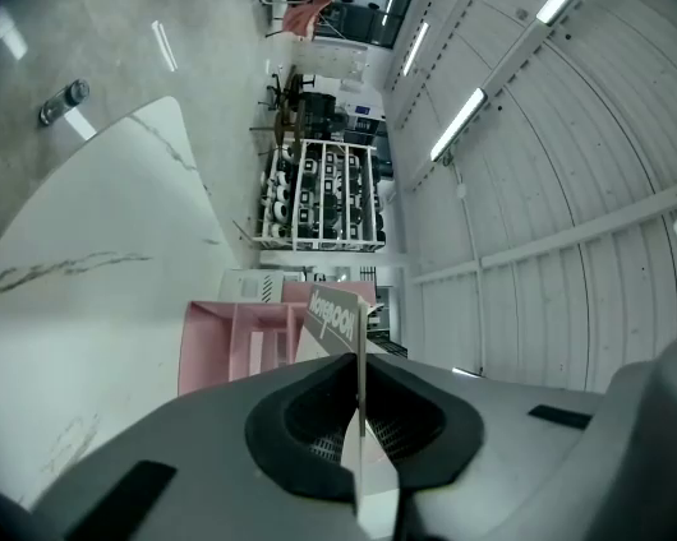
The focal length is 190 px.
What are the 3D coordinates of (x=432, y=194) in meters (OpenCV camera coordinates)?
(1.631, -1.329, 2.978)

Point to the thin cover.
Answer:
(339, 320)

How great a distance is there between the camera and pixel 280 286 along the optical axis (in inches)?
15.35

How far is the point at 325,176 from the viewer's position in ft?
10.53

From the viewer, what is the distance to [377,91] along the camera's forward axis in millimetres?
4044

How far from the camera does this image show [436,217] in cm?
292.6

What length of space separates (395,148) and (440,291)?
3.37 metres

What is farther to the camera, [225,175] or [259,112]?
[259,112]

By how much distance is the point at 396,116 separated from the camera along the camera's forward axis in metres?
3.70

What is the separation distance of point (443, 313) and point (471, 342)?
0.70 m

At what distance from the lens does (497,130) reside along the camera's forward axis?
1.48 meters

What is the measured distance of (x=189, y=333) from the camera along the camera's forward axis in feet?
0.85

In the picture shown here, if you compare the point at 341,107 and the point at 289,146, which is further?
the point at 341,107

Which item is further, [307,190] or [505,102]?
[307,190]

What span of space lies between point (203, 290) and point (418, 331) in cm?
363.3

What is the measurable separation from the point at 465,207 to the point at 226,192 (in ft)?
9.20

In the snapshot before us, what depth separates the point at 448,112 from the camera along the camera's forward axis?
224.6 centimetres

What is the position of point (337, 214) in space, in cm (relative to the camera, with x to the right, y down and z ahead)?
(-1.8, -92.9, 313.3)

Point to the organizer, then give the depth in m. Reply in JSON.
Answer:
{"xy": [234, 348], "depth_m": 0.250}
